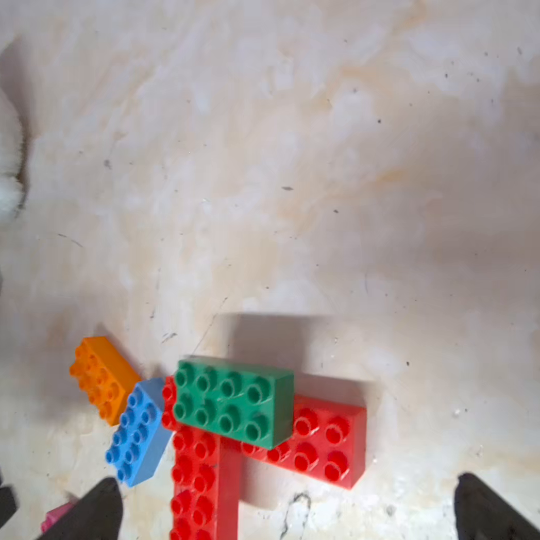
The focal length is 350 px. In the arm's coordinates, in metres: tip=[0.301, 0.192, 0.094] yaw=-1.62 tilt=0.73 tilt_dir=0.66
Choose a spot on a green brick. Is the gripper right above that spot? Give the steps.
Green brick: at (234, 398)
Going straight down, the gripper lands at: (371, 426)
Error right in the image ≈ -0.060 m
Error up in the image ≈ 0.012 m
Image right, in the arm's axes = (cos(yaw), sin(yaw)) = (cos(-1.62), sin(-1.62)) = (-0.049, -0.999)
Image up, in the arm's axes = (-sin(yaw), cos(yaw)) = (0.999, -0.049)
Move = error right × image right + error up × image up = -0.060 × (-0.049, -0.999) + 0.012 × (0.999, -0.049) = (0.015, 0.059) m
Target = tip + move = (0.301, 0.192) + (0.015, 0.059) = (0.316, 0.251) m
Distance to move = √(0.015² + 0.059²) = 0.061 m
Lined up (within 0.02 m)? 0.061 ≥ 0.02, so no
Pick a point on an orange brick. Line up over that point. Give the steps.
Orange brick: at (107, 378)
Going straight down, the gripper lands at: (371, 426)
Error right in the image ≈ -0.193 m
Error up in the image ≈ 0.009 m
Image right, in the arm's axes = (cos(yaw), sin(yaw)) = (cos(-1.62), sin(-1.62)) = (-0.049, -0.999)
Image up, in the arm's axes = (-sin(yaw), cos(yaw)) = (0.999, -0.049)
Move = error right × image right + error up × image up = -0.193 × (-0.049, -0.999) + 0.009 × (0.999, -0.049) = (0.018, 0.192) m
Target = tip + move = (0.301, 0.192) + (0.018, 0.192) = (0.319, 0.384) m
Distance to move = √(0.018² + 0.192²) = 0.193 m
Already lined up (within 0.02 m)? 0.193 ≥ 0.02, so no
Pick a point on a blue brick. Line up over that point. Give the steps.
Blue brick: at (141, 436)
Going straight down, the gripper lands at: (371, 426)
Error right in the image ≈ -0.149 m
Error up in the image ≈ -0.023 m
Image right, in the arm's axes = (cos(yaw), sin(yaw)) = (cos(-1.62), sin(-1.62)) = (-0.049, -0.999)
Image up, in the arm's axes = (-sin(yaw), cos(yaw)) = (0.999, -0.049)
Move = error right × image right + error up × image up = -0.149 × (-0.049, -0.999) + (-0.023) × (0.999, -0.049) = (-0.016, 0.150) m
Target = tip + move = (0.301, 0.192) + (-0.016, 0.150) = (0.285, 0.342) m
Distance to move = √((-0.016)² + 0.150²) = 0.151 m
Already lined up (within 0.02 m)? 0.151 ≥ 0.02, so no
